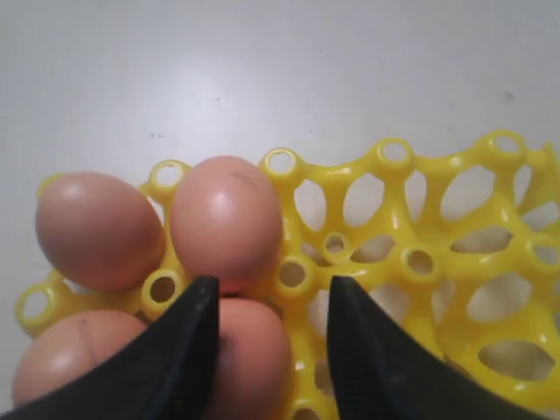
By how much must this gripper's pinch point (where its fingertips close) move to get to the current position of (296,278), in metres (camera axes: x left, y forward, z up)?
(-0.007, 0.050, -0.002)

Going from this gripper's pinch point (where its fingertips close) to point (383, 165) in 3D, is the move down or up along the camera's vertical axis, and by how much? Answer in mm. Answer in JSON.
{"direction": "up", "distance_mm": 43}

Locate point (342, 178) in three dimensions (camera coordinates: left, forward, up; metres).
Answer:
(-0.029, 0.195, 0.006)

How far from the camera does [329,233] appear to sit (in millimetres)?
212

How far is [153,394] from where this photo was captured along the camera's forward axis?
0.064 meters

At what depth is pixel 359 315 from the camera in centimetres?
9.4

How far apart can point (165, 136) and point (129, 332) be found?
130 mm

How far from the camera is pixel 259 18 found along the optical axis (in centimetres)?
28.9

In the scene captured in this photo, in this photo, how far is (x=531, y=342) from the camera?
0.577 feet

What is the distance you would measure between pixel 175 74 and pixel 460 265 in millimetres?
194

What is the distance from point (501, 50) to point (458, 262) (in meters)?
0.166

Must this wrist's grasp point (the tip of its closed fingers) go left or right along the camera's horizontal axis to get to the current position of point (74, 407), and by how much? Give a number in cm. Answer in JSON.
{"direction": "left", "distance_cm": 2.7}

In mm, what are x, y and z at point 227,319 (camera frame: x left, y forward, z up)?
(16, 137, -41)

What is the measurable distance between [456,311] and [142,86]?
212mm

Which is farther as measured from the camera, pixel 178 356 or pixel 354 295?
pixel 354 295

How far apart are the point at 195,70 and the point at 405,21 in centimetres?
14.2

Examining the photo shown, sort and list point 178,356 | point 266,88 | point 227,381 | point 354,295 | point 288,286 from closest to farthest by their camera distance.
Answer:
point 178,356 < point 354,295 < point 227,381 < point 288,286 < point 266,88

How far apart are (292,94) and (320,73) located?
0.078 feet

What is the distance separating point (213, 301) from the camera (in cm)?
10.5

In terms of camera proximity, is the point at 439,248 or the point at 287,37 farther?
the point at 287,37

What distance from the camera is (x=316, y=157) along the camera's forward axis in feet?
0.796

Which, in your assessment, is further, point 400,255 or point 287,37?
point 287,37

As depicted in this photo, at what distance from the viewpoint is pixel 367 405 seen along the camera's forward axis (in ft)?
0.267

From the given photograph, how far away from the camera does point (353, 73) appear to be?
26.9cm

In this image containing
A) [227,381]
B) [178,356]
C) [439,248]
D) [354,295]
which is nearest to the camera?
[178,356]

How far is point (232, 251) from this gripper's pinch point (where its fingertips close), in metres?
0.031

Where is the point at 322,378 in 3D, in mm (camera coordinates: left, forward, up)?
(-17, 167, -72)
